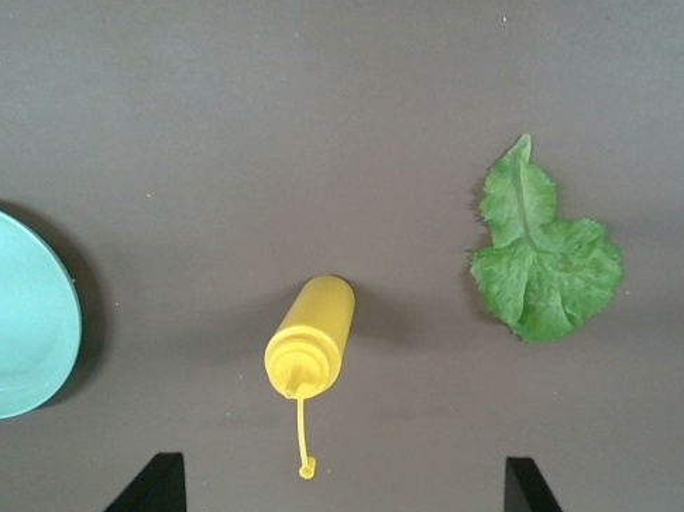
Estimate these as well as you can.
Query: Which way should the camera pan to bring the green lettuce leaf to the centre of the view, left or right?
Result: Right.
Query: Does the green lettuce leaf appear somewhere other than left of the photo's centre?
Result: Yes.
